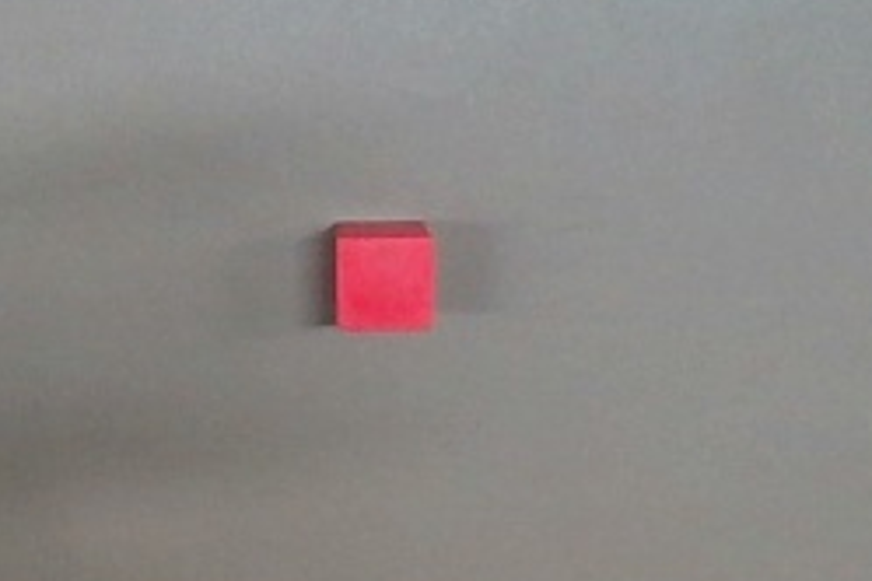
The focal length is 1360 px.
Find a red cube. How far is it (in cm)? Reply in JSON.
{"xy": [383, 274], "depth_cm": 50.0}
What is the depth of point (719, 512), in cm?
56.0
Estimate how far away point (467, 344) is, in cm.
54.1
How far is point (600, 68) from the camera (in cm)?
50.7
